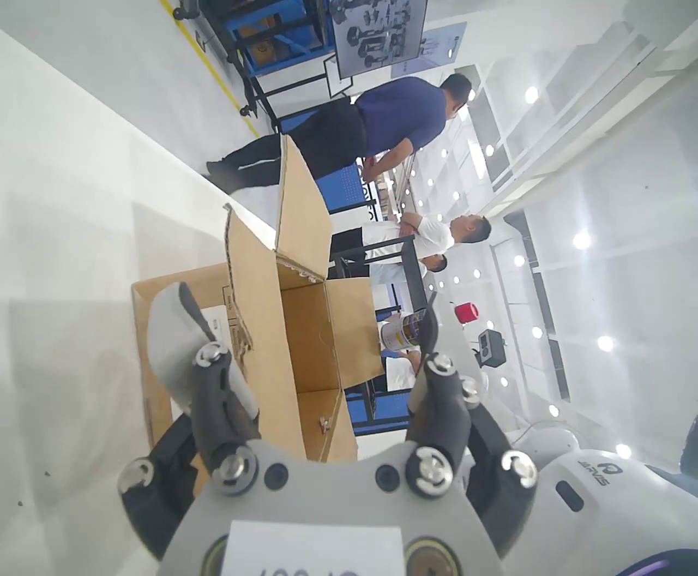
Who's closer to the camera, the point at column 186, row 497 or the point at column 134, row 65?
The point at column 186, row 497, it seems.
camera to the point at column 328, row 361 distance pls
[inches] Roughly is fine.
It's about 21 in away.
So how far away from us is the point at column 205, row 226 in this picture? [inches] Roughly is fine.
Roughly 16 in from the viewpoint.
Does the point at column 239, row 452 lie beyond 2 in of the camera?
Yep.
Let me know the depth of the point at column 305, row 414. [inches] Roughly is fine.
The point at column 305, row 414 sits about 18 in away.
